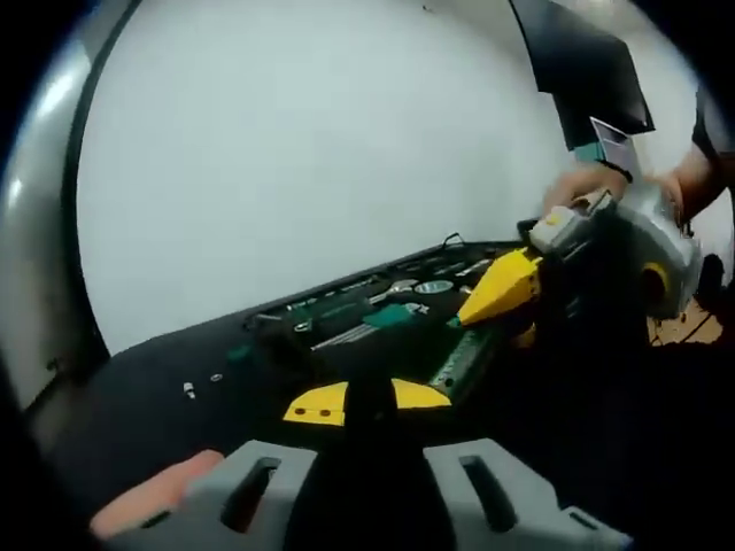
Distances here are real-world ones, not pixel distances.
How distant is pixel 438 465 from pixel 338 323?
232mm

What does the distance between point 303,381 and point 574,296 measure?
0.674 feet

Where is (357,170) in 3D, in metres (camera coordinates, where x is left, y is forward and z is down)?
(0.044, 0.699, -0.323)

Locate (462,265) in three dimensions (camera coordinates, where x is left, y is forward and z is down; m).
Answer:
(-0.166, 0.424, -0.018)

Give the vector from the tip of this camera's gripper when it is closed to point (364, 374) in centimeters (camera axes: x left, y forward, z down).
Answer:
(0.3, 3.6, 1.9)

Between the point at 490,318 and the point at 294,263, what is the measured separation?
57.1cm

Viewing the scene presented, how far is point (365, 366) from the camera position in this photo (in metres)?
0.173

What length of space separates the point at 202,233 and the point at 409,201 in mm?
654

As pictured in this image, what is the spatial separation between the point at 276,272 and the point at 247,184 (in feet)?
0.815

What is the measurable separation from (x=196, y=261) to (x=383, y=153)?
2.129 feet

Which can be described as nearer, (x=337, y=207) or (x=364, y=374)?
(x=364, y=374)

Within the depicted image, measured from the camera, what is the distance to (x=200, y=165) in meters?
0.462

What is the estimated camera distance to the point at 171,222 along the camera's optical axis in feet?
1.447

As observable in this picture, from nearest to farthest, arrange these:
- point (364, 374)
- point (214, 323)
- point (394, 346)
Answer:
1. point (364, 374)
2. point (394, 346)
3. point (214, 323)

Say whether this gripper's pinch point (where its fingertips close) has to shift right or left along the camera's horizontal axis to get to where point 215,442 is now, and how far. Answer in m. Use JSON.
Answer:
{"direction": "left", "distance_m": 0.120}

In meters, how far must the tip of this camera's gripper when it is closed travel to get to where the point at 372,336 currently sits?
0.099

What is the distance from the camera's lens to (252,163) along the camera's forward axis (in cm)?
53.7

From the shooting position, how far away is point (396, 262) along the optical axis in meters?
0.758

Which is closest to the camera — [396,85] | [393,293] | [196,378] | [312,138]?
[196,378]

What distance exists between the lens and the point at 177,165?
426 millimetres

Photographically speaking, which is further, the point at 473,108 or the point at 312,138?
the point at 473,108

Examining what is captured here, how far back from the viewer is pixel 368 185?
723mm

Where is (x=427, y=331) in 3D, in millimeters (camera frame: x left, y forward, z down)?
(-50, 209, 50)

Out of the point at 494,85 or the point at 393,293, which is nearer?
the point at 393,293

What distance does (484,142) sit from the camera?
101.6 centimetres

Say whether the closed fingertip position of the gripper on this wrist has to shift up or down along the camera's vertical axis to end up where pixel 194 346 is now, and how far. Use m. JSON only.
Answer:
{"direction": "down", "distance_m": 0.075}

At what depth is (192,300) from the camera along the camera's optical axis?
489mm
